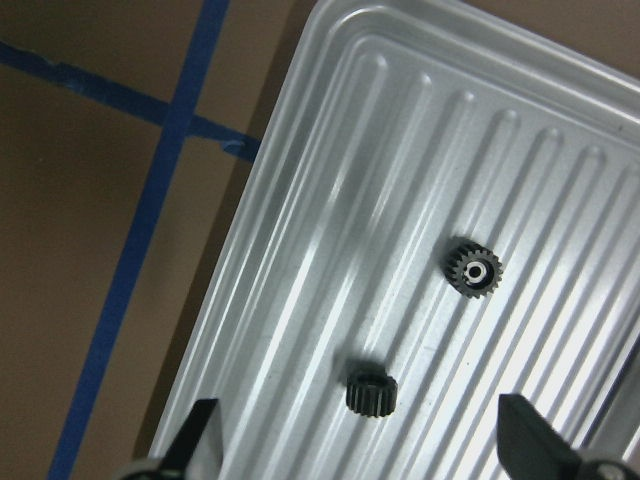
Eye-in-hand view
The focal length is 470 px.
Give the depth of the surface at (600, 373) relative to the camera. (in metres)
Depth: 0.213 m.
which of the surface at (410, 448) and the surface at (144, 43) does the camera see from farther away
My answer is the surface at (410, 448).
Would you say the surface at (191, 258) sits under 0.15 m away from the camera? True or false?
False.
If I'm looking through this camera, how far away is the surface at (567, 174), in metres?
That's 0.197 m.
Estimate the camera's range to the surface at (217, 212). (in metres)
About 0.199 m from the camera.
